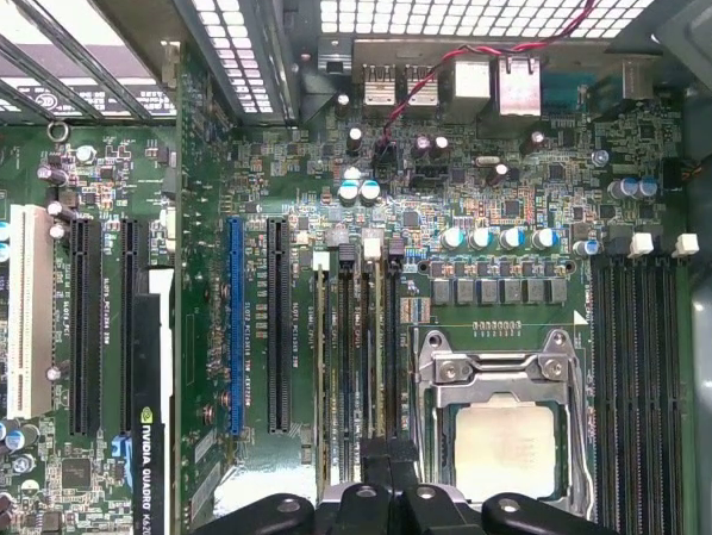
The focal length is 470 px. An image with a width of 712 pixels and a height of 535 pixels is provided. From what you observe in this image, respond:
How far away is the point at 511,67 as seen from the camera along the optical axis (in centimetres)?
18.6

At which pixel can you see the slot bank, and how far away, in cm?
(360, 344), 20.4 cm

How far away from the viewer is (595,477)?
0.20 metres

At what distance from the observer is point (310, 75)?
0.20m

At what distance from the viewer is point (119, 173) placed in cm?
20.6

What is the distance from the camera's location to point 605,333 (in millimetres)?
206

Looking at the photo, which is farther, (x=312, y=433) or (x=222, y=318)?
(x=312, y=433)

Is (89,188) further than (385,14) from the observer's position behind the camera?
Yes

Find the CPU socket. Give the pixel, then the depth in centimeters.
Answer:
(499,427), 19.9 centimeters

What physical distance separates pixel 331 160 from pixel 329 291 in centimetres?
5.8

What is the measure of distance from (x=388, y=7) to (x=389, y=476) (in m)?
0.15

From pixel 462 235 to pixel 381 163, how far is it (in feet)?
0.16

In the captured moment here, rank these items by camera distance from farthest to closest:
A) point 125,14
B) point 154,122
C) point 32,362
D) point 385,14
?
point 154,122, point 32,362, point 385,14, point 125,14

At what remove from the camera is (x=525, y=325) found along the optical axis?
8.21 inches

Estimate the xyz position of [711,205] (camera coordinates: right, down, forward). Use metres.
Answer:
(0.155, -0.027, 0.203)

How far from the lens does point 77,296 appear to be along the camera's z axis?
19.6cm

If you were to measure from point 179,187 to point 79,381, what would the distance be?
11.2 cm

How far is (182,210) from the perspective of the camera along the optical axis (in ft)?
0.45

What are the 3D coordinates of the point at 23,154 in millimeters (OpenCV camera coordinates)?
(-145, -49, 204)
